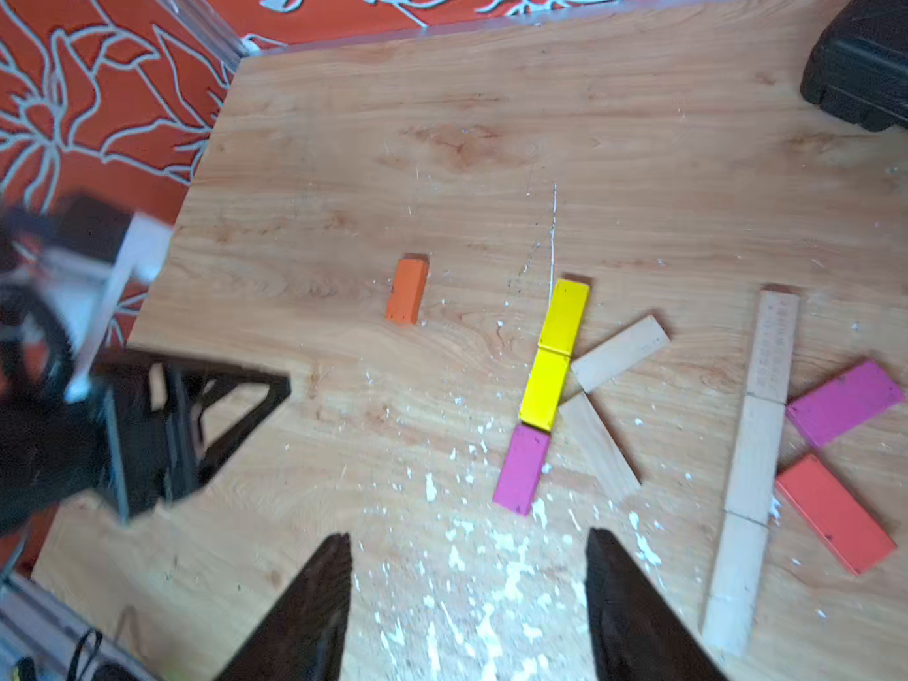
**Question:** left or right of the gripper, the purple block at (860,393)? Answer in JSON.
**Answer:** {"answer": "right"}

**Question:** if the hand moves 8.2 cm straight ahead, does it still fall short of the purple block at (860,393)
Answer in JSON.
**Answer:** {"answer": true}

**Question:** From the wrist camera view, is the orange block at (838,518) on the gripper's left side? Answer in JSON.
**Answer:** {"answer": false}

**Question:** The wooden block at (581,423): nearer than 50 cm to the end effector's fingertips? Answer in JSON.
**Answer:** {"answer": true}

